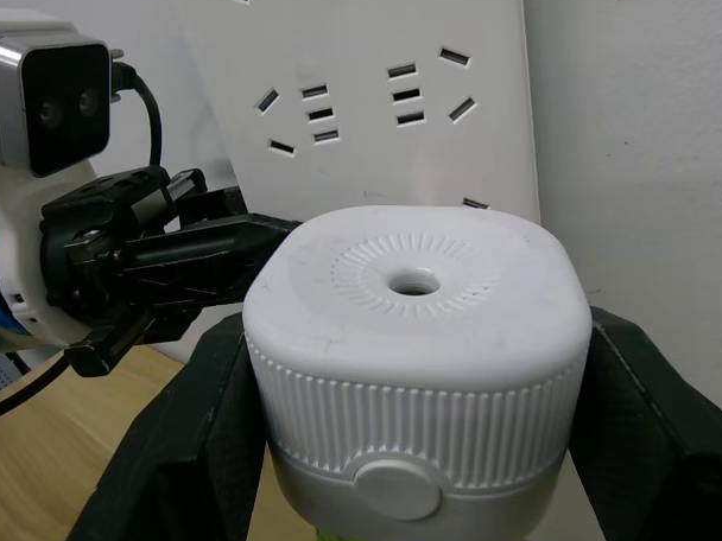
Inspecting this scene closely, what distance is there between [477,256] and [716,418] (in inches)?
1.71

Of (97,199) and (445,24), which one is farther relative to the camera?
(97,199)

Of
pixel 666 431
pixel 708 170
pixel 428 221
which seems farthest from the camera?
pixel 708 170

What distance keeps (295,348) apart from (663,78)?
137 millimetres

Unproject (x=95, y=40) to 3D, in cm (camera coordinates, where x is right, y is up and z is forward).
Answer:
(-8.4, 7.3, 14.5)

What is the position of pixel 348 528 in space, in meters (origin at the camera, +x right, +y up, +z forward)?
(-0.002, -0.042, 0.076)

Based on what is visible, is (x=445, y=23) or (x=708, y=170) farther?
(x=708, y=170)

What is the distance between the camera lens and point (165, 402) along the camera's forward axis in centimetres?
6.5

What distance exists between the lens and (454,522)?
2.80 inches

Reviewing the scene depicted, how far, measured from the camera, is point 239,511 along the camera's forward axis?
7.0cm

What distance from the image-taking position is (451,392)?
0.061m

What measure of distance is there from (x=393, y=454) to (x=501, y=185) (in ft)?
0.293

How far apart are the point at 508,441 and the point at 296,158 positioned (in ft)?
0.332

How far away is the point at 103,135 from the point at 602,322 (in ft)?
0.540

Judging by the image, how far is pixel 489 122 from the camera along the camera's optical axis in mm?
123

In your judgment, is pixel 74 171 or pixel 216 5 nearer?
pixel 216 5

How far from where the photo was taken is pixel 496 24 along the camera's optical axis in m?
0.110

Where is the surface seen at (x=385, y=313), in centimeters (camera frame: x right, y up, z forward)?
(0.4, -0.7, 7.2)

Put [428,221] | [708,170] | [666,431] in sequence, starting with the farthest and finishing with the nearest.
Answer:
1. [708,170]
2. [428,221]
3. [666,431]

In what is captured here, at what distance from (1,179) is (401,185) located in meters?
0.117

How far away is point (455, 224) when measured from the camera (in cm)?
9.9

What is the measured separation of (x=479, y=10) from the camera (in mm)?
109

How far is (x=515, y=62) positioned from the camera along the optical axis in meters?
0.114
